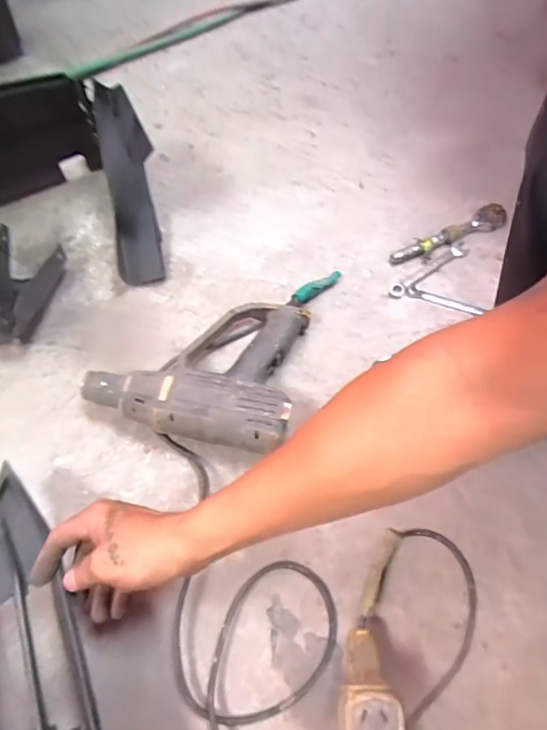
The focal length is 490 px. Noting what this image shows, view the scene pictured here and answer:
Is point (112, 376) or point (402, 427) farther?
point (112, 376)

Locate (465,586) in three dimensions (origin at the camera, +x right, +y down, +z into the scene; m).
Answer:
(0.201, 0.231, 0.514)

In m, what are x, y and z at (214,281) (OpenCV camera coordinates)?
(-0.080, -0.112, 0.659)

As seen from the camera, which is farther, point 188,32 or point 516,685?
point 188,32

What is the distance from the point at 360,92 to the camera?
2.704ft

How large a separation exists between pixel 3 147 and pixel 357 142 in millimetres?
518

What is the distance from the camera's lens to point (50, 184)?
723mm

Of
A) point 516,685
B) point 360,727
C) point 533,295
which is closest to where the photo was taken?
point 533,295

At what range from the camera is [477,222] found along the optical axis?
70.1cm

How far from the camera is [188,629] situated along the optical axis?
48.1cm

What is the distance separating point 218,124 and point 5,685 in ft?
2.525

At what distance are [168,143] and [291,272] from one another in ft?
0.968

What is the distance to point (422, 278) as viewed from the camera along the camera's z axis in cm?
67.6

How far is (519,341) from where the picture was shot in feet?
0.822

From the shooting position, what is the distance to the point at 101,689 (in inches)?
17.80

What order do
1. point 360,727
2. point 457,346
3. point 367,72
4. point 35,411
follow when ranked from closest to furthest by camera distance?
point 457,346
point 360,727
point 35,411
point 367,72

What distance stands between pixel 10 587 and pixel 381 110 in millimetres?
818

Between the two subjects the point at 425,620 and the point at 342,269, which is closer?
the point at 425,620

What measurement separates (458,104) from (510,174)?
16.9cm

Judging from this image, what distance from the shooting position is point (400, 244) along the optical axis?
2.319ft

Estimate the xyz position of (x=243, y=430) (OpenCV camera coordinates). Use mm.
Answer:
(-32, 69, 519)

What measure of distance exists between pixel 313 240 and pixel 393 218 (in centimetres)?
12.8

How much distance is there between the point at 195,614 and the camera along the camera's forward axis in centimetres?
48.5
